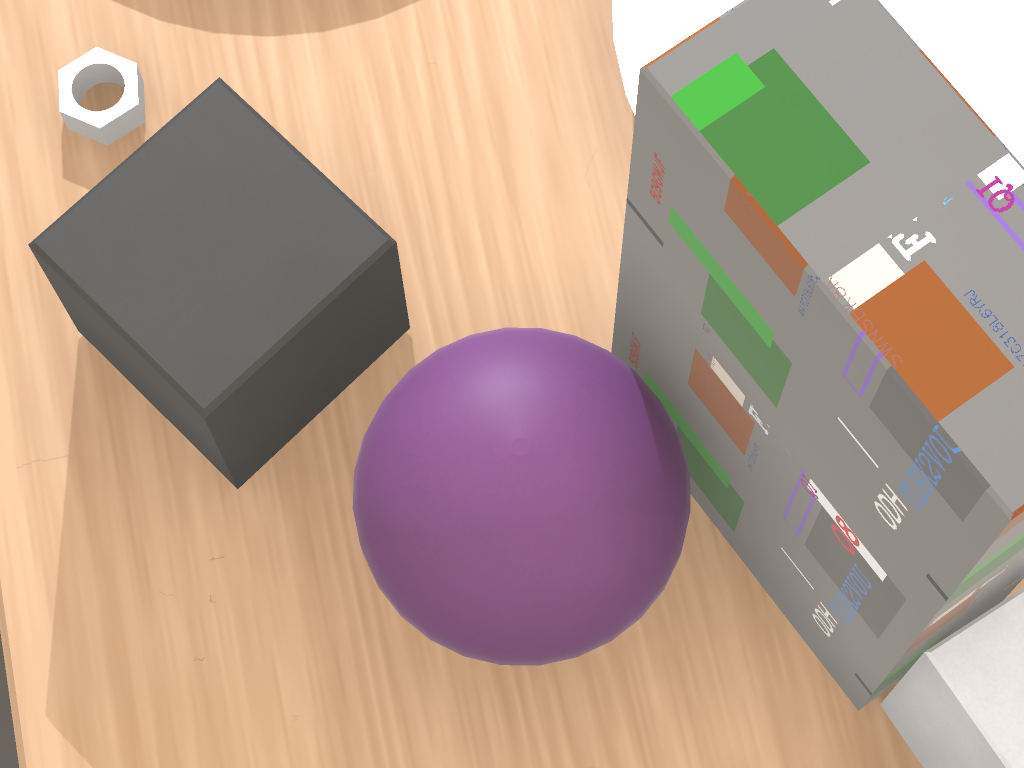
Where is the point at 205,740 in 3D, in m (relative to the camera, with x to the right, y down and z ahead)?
(-0.069, 0.080, 0.484)

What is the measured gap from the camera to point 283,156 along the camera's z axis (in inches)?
18.43

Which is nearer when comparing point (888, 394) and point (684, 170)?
point (888, 394)

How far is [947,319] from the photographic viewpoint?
13.33 inches

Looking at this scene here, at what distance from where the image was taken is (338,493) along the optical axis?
0.502 m

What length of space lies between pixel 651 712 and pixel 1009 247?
7.01 inches

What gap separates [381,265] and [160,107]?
3.93 inches

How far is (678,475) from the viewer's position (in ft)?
1.473

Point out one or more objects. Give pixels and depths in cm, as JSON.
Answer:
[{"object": "ball", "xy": [521, 496], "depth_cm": 42.7}, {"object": "nut", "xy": [91, 75], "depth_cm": 53.2}]

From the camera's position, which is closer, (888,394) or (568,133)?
(888,394)

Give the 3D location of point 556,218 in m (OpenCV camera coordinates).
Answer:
(0.011, -0.040, 0.524)

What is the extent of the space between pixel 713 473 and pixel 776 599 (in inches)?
1.50

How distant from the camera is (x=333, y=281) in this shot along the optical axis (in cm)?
45.9

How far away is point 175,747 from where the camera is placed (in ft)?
1.585

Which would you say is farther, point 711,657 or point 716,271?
point 711,657

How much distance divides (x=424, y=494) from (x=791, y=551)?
8.0cm

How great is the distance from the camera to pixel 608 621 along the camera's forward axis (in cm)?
44.4

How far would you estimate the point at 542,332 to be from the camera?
1.493ft
